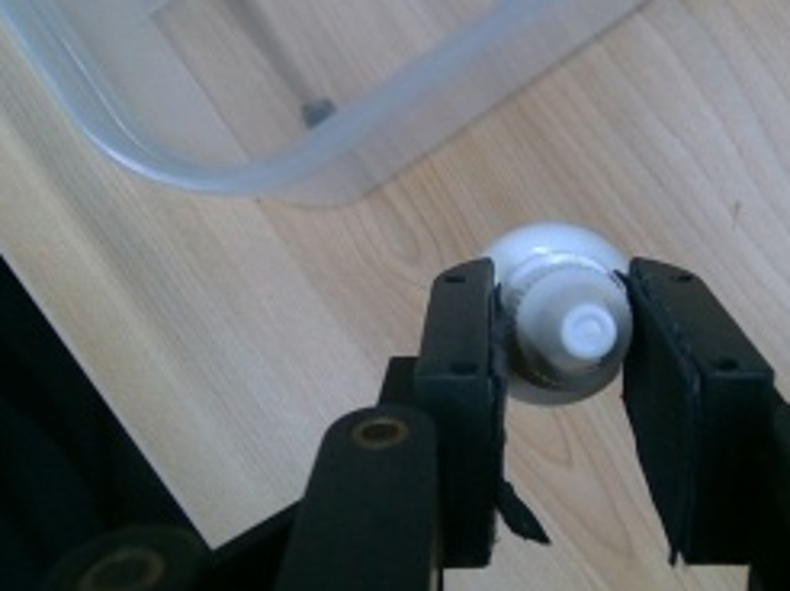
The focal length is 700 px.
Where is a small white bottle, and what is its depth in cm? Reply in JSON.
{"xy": [557, 264], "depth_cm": 10.1}
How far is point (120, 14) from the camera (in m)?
0.239
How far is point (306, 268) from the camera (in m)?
0.242
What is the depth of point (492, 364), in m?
0.079
